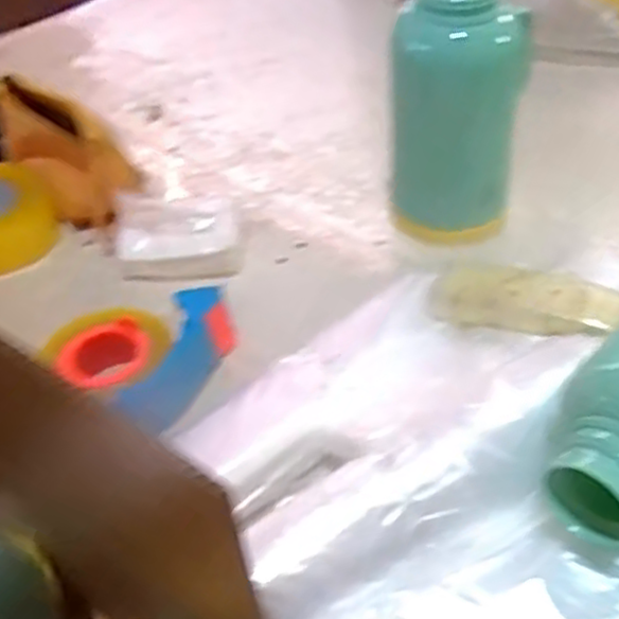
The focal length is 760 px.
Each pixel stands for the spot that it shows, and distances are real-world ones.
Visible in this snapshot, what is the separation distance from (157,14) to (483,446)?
1.050 metres

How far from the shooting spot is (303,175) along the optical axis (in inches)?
38.01

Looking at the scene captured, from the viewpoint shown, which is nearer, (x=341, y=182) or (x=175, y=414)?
(x=175, y=414)

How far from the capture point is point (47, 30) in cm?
126.1

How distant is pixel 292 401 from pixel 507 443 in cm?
17.8

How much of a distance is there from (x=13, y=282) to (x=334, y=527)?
51.3 cm

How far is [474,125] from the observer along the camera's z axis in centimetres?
76.8

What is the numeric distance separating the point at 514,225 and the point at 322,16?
0.620 meters

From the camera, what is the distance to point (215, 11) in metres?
1.327

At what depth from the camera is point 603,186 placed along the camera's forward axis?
0.847 meters

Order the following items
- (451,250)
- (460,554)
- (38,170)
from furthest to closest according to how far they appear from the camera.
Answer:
(38,170), (451,250), (460,554)

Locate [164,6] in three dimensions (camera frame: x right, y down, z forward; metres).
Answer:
(-0.226, -0.490, 1.357)

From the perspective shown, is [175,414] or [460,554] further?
[175,414]

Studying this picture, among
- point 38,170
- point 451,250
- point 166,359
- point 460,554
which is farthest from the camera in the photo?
point 38,170

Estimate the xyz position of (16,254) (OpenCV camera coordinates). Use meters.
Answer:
(-0.307, -0.054, 0.883)

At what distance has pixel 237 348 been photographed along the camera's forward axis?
2.426ft

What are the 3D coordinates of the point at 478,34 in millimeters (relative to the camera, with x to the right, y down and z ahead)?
(160, -255, 722)

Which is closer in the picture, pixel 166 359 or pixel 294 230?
pixel 166 359

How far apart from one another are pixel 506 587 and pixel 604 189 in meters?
0.524

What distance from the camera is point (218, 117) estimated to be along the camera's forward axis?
1.079 m

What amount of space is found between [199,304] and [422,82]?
29.7 cm

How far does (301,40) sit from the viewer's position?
3.979 ft

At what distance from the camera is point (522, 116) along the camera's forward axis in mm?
895
